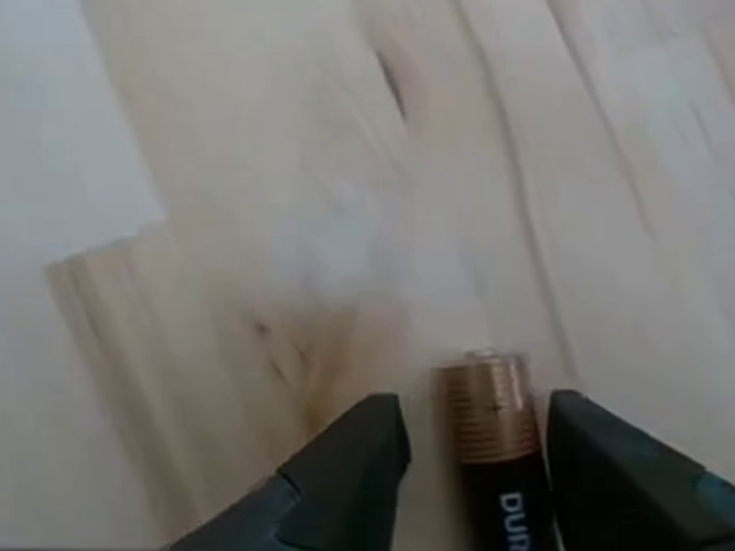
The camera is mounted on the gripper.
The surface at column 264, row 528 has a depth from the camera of 2.4 in.
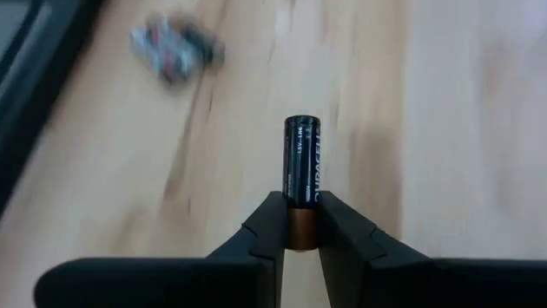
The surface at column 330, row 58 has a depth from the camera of 7.2 in.
